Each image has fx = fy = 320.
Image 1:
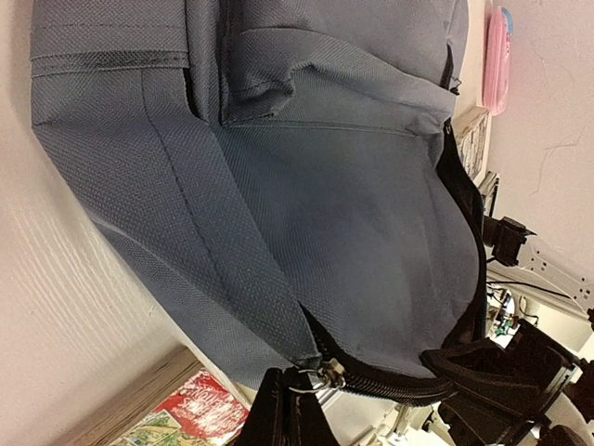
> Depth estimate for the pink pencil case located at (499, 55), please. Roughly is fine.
45 centimeters
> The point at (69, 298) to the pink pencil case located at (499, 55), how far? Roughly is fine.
69 centimeters
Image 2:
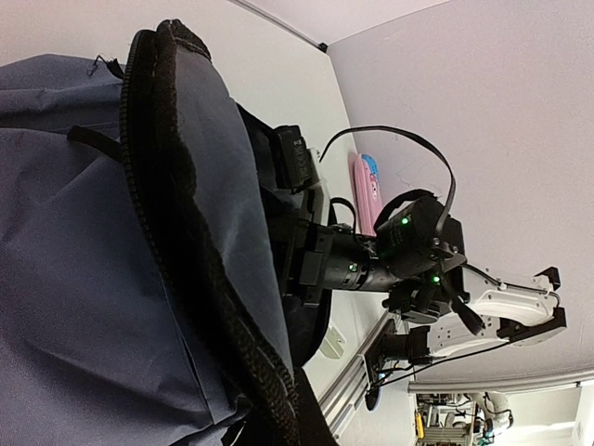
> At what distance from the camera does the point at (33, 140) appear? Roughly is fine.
16 centimeters
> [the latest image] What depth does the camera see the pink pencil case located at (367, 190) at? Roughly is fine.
71 centimeters
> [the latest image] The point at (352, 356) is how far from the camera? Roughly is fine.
59 centimeters
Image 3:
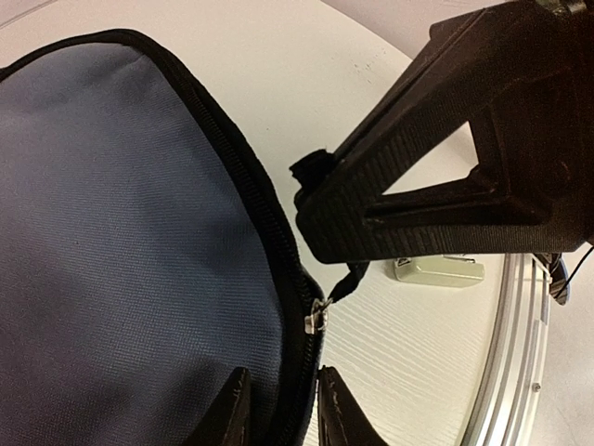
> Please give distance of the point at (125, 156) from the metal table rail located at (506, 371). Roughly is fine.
36 centimeters
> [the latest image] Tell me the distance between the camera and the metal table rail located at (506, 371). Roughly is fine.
24 centimeters
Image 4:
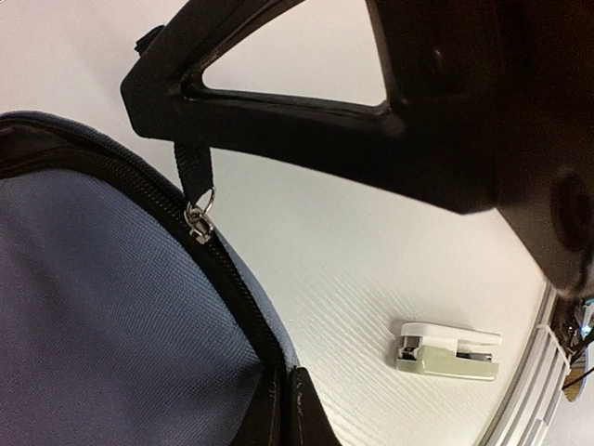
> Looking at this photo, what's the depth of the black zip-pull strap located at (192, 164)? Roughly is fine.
8 centimeters
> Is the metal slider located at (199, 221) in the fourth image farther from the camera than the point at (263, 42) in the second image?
nope
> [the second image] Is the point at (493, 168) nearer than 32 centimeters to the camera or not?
nope
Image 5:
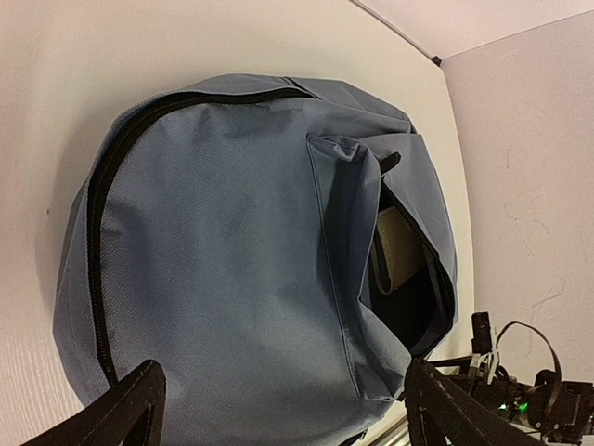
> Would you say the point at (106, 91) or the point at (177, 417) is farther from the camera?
the point at (106, 91)
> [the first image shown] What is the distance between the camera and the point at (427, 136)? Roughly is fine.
27 centimeters
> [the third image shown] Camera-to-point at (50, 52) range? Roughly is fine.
15 centimeters
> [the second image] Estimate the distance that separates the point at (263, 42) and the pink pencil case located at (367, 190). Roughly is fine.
39 centimeters
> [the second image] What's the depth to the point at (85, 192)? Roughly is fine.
18 centimeters
